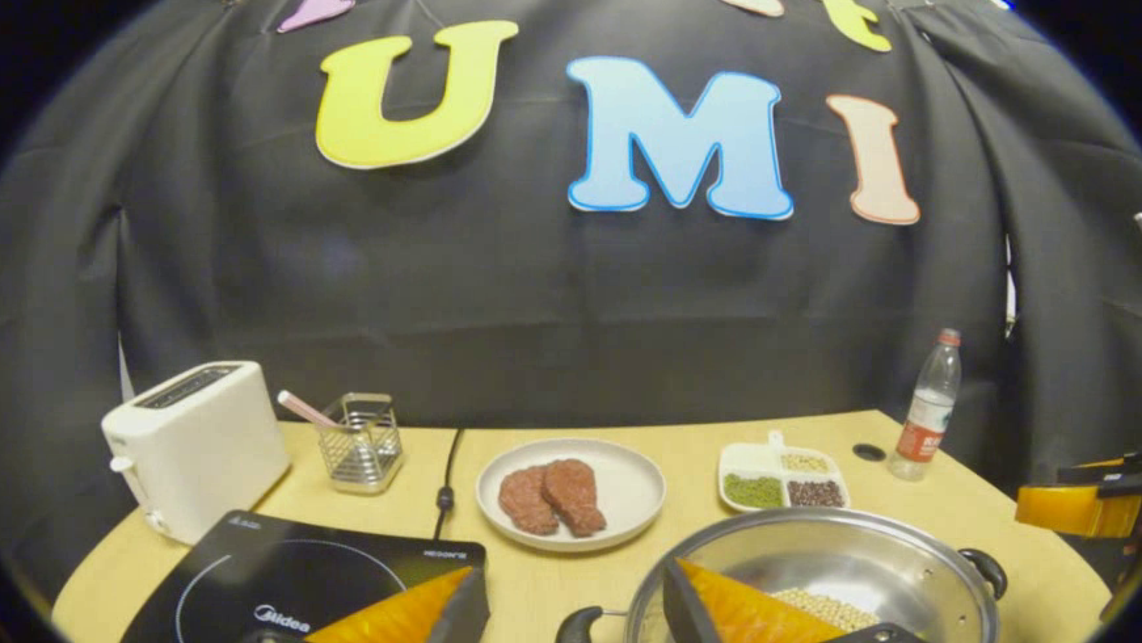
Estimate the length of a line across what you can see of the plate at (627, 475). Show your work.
True size ≈ 21.5 cm
Opposite edges: (476, 495), (664, 495)
Apparent size = 664 - 476 = 188 px
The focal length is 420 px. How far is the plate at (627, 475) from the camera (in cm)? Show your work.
Depth = focal length · true size / apparent size = 420 · 21.5 / 188 = 48.0 cm
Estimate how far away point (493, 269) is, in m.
0.605
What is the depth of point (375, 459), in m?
0.454
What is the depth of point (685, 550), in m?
0.266
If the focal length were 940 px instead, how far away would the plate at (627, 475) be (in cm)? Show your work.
Depth = focal length · true size / apparent size = 940 · 21.5 / 188 = 107.5 cm
